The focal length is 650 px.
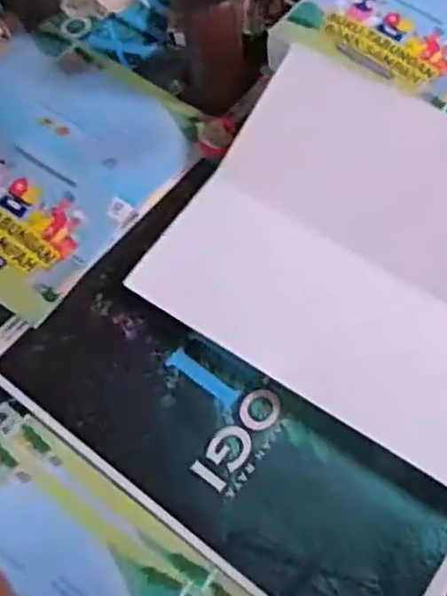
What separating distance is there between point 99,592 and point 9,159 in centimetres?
30.9

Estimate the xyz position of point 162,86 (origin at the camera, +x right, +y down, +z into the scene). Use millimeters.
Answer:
(-48, -175, 542)

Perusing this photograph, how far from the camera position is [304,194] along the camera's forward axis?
0.461m

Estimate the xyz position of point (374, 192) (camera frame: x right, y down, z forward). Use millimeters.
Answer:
(109, -76, 455)

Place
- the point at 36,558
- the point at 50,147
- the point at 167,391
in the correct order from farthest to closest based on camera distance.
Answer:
the point at 50,147, the point at 167,391, the point at 36,558

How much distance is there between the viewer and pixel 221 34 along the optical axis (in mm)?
548

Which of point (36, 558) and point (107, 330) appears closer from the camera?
point (36, 558)

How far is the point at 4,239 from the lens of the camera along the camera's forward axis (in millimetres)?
490

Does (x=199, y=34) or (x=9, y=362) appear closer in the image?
(x=9, y=362)

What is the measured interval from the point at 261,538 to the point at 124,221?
0.785 feet

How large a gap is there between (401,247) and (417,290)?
0.108ft

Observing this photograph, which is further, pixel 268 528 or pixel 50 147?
pixel 50 147

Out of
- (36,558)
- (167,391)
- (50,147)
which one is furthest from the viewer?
(50,147)

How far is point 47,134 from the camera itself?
515 millimetres

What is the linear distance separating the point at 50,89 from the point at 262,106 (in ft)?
0.589

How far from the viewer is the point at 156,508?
41.0 centimetres

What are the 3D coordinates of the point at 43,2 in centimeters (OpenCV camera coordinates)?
(-13.8, -23.1, 52.4)

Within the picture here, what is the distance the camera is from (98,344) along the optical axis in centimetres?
45.7

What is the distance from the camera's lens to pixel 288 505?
16.06 inches

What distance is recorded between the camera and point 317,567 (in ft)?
1.286

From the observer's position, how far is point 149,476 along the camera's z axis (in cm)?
41.8

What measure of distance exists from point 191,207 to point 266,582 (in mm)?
246

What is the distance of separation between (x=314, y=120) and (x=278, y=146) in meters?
0.033
